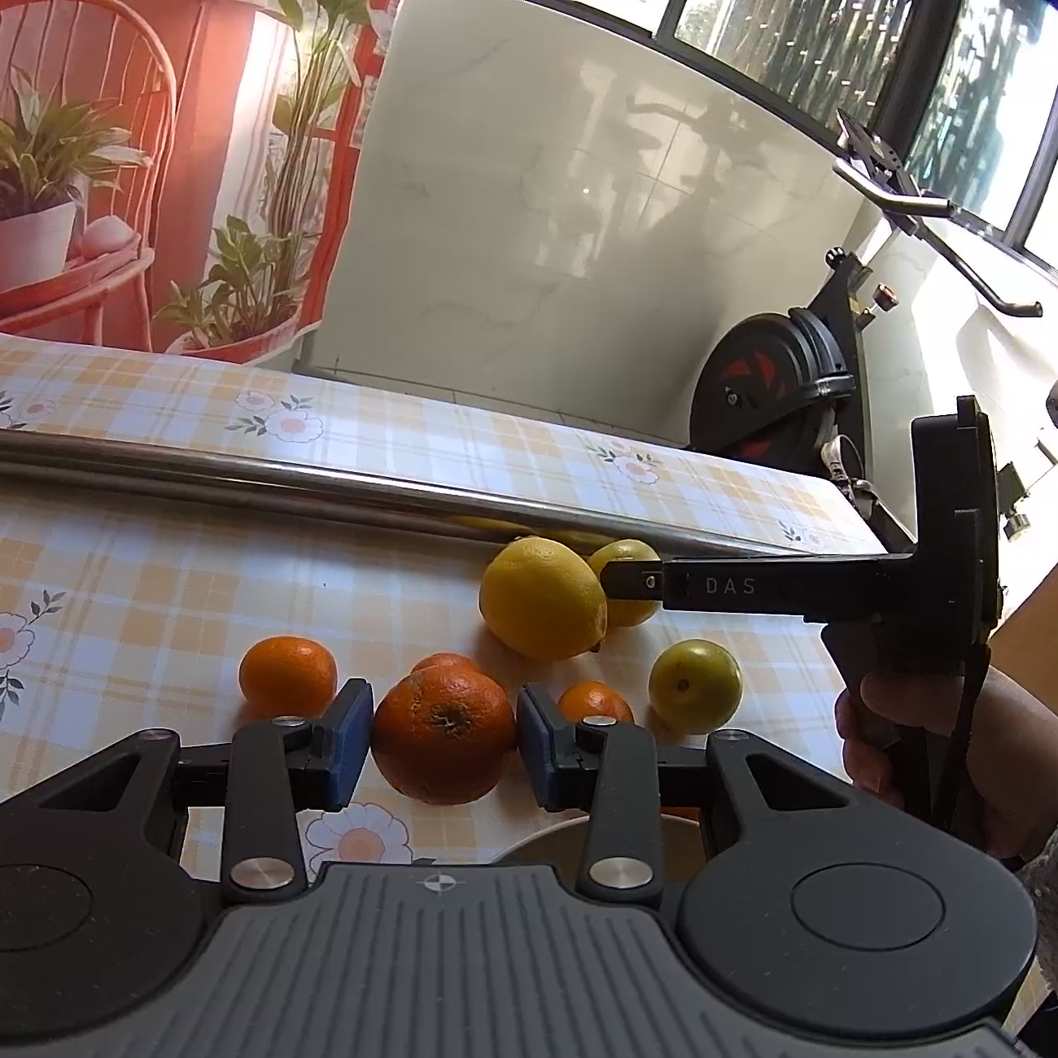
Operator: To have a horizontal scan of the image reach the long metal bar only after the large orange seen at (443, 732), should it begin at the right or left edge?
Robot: right
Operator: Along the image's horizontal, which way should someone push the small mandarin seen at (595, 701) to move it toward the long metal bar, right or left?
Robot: left
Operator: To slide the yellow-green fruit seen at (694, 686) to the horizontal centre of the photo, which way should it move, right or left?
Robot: left
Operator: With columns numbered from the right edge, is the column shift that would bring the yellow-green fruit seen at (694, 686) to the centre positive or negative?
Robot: positive
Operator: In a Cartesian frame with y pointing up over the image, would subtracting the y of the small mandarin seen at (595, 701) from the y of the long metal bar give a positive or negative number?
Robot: positive
